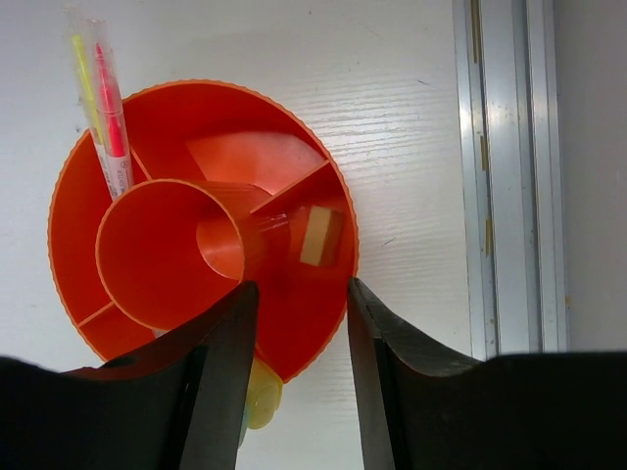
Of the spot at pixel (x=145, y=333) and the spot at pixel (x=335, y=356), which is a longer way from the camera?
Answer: the spot at pixel (x=335, y=356)
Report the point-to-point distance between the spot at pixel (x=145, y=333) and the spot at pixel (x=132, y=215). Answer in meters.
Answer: 0.072 m
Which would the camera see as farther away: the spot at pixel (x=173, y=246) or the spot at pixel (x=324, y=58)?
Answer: the spot at pixel (x=324, y=58)
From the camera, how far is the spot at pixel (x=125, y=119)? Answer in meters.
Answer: 0.179 m
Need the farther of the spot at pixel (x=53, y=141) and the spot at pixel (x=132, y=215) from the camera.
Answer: the spot at pixel (x=53, y=141)
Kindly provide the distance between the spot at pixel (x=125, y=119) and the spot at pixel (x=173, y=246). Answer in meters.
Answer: 0.071 m
